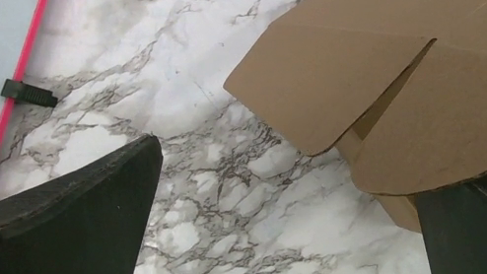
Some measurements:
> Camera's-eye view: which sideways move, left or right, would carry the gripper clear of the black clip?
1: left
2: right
2
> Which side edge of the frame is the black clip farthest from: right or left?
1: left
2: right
2
